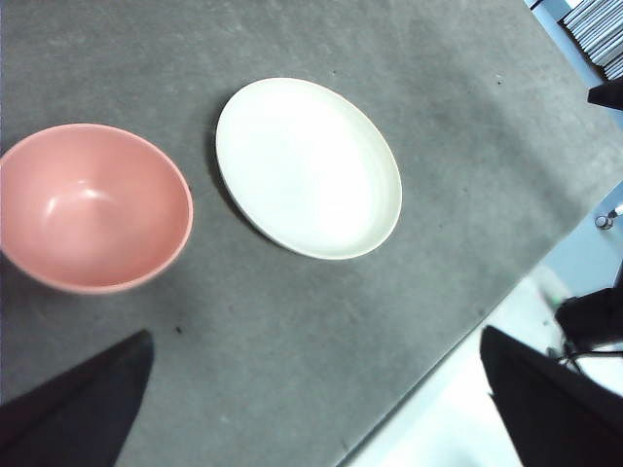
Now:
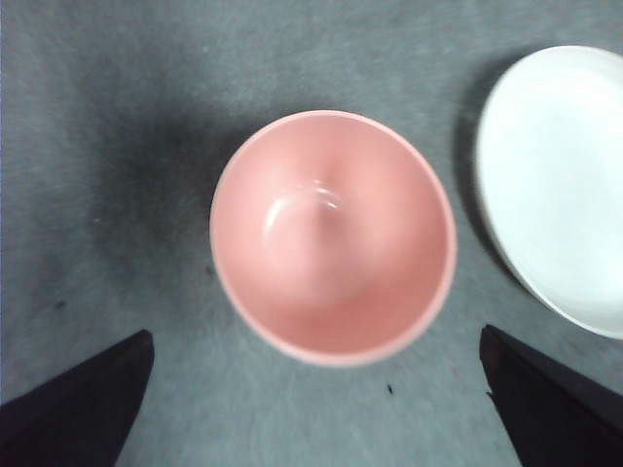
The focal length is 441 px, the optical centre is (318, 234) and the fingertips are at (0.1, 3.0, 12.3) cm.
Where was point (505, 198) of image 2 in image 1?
[248, 183]
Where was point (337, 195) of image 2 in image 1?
[105, 191]
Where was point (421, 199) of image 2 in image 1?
[168, 182]
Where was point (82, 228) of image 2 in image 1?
out of view
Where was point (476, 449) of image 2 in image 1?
[256, 359]
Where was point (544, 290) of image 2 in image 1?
[289, 241]
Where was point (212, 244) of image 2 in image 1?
out of view
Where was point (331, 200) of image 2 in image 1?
[101, 196]
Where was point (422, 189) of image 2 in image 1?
[167, 174]
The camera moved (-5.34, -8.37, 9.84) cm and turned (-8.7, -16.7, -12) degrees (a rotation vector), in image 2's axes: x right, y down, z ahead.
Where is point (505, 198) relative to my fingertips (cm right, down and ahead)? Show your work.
Same point in image 1: (248, 183)
Lens distortion: small
Corrected for the turn = (248, 183) rotated by (8.7, 16.7, 12) degrees = (396, 113)
Disparity in x = 396 - 505 = -109 px
Pixels from centre = 396 - 318 = 78 px
Depth = (focal length × move right - pixels from centre × move ahead) / disparity = (441 × (-5.34) - 78 × 9.84) / (-109) = (-2354.94 - 767.52) / (-109) = -3122.46 / (-109) = 28.6 cm
Right of the camera = (x - centre x) × depth / focal length = (505 - 318) × 28.6 / 441 = 12.1 cm
Down from the camera = (y - centre y) × depth / focal length = (198 - 234) × 28.6 / 441 = -2.3 cm
Offset = (right, down, depth) - fingertips = (12.1, -2.3, 28.6) - (0.1, 3.0, 12.3) = (12.0, -5.3, 16.3) cm
Between the fingers? no
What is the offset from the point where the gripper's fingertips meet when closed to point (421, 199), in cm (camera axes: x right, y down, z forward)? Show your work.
Same point in image 1: (168, 182)
Lens distortion: small
Corrected for the turn = (168, 182) rotated by (8.7, 16.7, 12) degrees = (319, 100)
Disparity in x = 319 - 421 = -102 px
Pixels from centre = 319 - 318 = 1 px
Depth = (focal length × move right - pixels from centre × move ahead) / disparity = (441 × (-5.34) - 1 × 9.84) / (-102) = (-2354.94 - 9.84) / (-102) = -2364.78 / (-102) = 23.2 cm
Right of the camera = (x - centre x) × depth / focal length = (421 - 318) × 23.2 / 441 = 5.4 cm
Down from the camera = (y - centre y) × depth / focal length = (199 - 234) × 23.2 / 441 = -1.8 cm
Offset = (right, down, depth) - fingertips = (5.4, -1.8, 23.2) - (0.1, 3.0, 12.3) = (5.3, -4.8, 10.9) cm
Between the fingers? no
